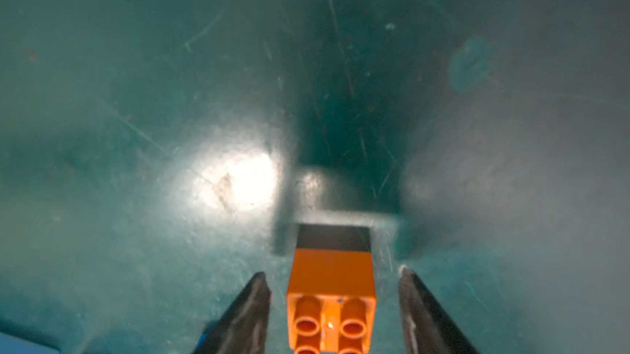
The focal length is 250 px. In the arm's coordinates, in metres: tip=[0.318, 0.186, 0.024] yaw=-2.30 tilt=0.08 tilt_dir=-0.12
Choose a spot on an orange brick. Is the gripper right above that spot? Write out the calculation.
Orange brick: at (329, 285)
Where the gripper would land: (325, 289)
Offset right in the image ≈ 0.002 m
Offset up in the image ≈ 0.006 m
Image right, in the arm's axes = (cos(yaw), sin(yaw)) = (cos(-2.30), sin(-2.30)) = (-0.666, -0.746)
Image up, in the arm's axes = (-sin(yaw), cos(yaw)) = (0.746, -0.666)
Move = offset right × image right + offset up × image up = 0.002 × (-0.666, -0.746) + 0.006 × (0.746, -0.666) = (0.003, -0.005) m
New position = tip + move = (0.318, 0.186) + (0.003, -0.005) = (0.321, 0.181) m
Length of the move = √(0.003² + (-0.005)²) = 0.006 m
Lined up (within 0.02 m)? 0.006 < 0.02, so yes
